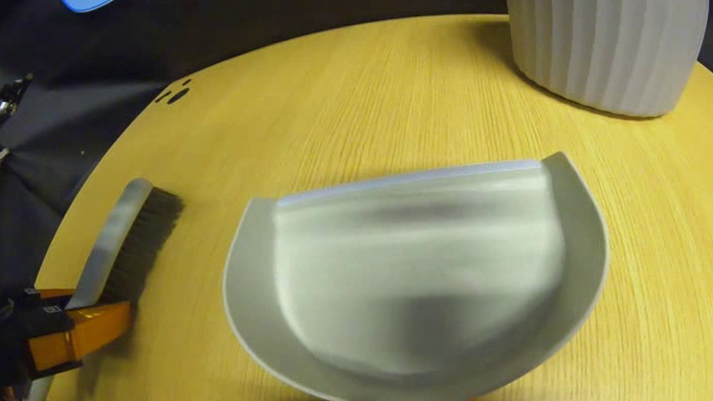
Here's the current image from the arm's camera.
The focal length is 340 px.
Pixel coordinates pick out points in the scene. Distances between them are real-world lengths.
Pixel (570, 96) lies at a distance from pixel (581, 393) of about 250 mm.
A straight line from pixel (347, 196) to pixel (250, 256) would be 69 mm long.
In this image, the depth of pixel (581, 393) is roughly 99 mm.
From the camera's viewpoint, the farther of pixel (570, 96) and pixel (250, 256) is pixel (570, 96).
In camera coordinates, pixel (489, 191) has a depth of 171 mm.
